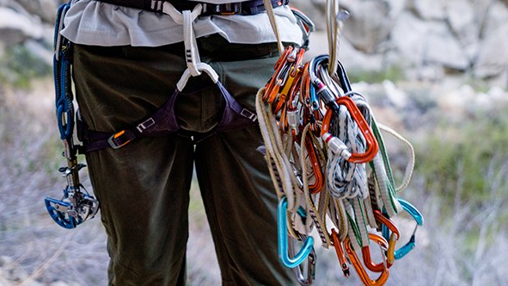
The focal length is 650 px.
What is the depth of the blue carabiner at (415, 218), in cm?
92.1
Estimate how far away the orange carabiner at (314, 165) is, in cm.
93.8
